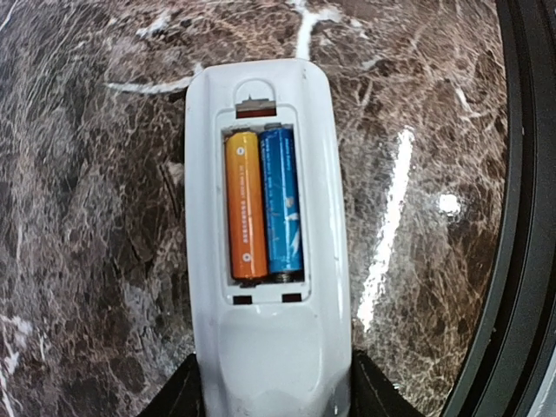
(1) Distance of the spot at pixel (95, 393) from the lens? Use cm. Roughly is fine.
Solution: Roughly 10 cm from the viewpoint.
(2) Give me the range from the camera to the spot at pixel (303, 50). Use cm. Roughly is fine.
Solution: Maybe 11 cm.
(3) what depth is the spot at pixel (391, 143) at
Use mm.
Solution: The camera is 103 mm from the spot at pixel (391, 143).
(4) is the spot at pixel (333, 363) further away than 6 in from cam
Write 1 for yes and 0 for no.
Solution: 0
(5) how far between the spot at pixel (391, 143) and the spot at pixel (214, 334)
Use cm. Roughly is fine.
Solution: Around 9 cm.
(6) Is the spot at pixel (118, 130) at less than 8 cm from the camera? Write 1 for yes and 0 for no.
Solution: 0
